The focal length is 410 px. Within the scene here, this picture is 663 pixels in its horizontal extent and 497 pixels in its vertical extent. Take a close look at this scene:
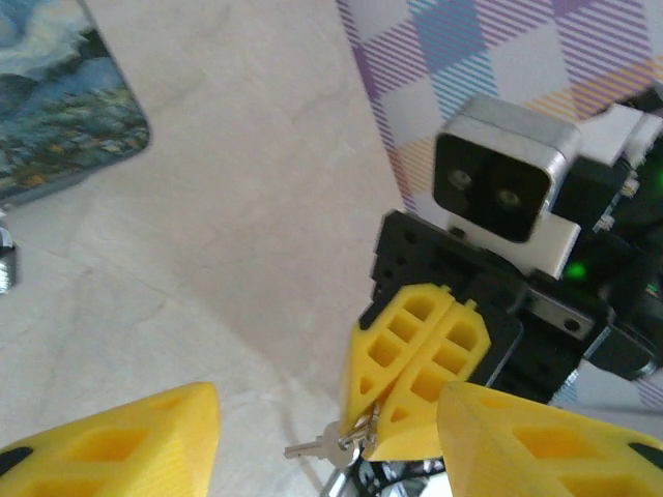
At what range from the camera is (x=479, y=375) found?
0.466 ft

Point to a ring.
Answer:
[347, 443]

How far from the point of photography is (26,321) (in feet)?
0.729

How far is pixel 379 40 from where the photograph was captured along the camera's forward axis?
650 mm

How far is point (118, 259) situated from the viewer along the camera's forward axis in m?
0.269

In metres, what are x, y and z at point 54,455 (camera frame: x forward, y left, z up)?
(0.062, 0.041, -0.031)

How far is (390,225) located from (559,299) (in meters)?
0.079

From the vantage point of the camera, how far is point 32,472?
5.8 cm

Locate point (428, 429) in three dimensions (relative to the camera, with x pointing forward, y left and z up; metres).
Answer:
(0.136, -0.035, -0.060)

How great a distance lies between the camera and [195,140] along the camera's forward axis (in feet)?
1.108

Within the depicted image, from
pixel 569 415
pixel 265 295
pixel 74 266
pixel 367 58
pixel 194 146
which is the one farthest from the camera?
pixel 367 58

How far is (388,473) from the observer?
0.457 m

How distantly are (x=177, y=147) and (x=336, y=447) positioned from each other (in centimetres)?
26.0

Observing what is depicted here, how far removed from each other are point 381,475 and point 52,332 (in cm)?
37.0

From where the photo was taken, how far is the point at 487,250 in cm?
18.4

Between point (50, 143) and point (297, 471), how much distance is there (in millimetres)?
328

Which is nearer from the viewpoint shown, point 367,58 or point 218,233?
point 218,233

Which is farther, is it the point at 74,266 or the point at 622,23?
the point at 622,23

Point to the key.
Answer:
(311, 449)
